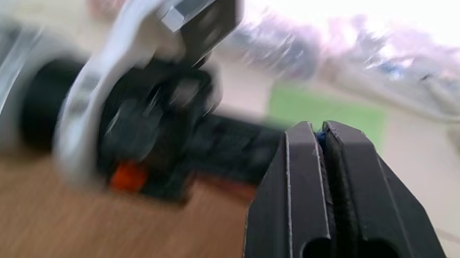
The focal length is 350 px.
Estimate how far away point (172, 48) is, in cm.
15.0
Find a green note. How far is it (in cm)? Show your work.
Position in the image: (284, 108)
Edge pixels: (271, 98), (382, 131)
Size in the image = sqrt((382 - 271)**2 + (131 - 98)**2) = 116 px
Real size ~ 13.8 cm
Depth = focal length * real size / size in the image = 350 * 13.8 / 116 = 41.6 cm
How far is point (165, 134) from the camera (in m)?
0.13
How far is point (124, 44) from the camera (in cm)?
13.0
